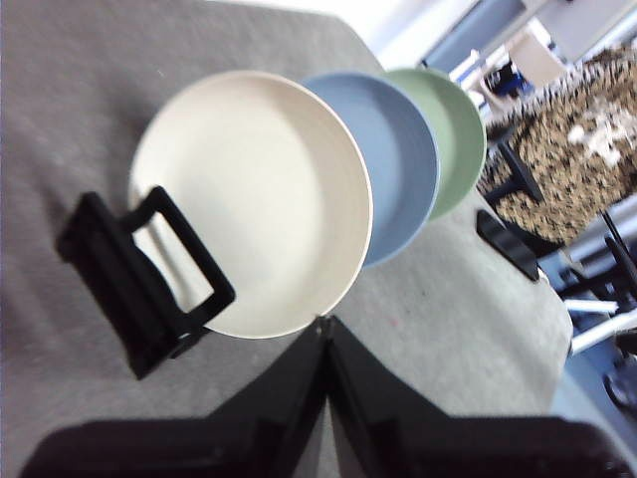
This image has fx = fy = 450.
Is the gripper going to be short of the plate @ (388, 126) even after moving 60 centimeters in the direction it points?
Nope.

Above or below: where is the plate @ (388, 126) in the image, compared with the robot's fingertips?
Above.

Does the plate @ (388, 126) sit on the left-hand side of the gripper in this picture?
Nope.

